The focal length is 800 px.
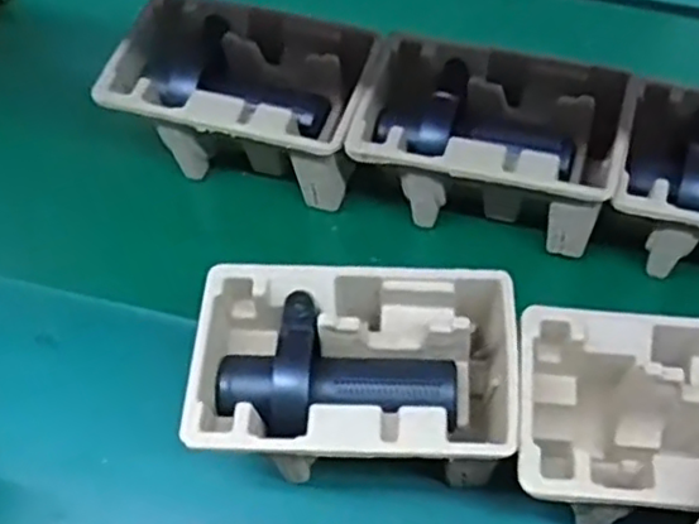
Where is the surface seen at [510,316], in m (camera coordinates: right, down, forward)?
(0.116, 0.039, 0.570)

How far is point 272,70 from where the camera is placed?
761mm

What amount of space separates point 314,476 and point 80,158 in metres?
0.41

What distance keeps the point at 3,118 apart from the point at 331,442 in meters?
0.55

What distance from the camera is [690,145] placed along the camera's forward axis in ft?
2.15

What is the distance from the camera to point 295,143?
67.2cm

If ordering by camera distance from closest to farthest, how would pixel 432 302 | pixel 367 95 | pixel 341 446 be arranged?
pixel 341 446 → pixel 432 302 → pixel 367 95

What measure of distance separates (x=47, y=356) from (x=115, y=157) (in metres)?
0.22

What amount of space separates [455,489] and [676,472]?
17.6 cm

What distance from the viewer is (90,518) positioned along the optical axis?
62.9 cm

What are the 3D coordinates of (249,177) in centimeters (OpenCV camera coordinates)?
(-9.6, -8.2, 79.7)

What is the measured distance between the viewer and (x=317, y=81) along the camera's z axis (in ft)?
2.45

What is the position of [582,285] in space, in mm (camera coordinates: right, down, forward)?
(216, 22, 728)

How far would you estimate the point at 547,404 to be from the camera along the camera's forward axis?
1.946 ft

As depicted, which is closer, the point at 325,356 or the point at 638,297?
the point at 325,356

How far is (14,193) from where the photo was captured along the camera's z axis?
81.1 cm

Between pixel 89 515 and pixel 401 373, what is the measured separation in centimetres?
27.3

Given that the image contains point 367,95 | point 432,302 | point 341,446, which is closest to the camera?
point 341,446

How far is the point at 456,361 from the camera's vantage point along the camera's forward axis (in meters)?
0.60

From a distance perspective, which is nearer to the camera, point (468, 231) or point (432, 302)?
point (432, 302)

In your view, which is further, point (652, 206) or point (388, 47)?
point (388, 47)

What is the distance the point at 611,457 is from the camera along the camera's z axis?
0.61 metres

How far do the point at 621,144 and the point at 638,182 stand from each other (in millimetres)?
56
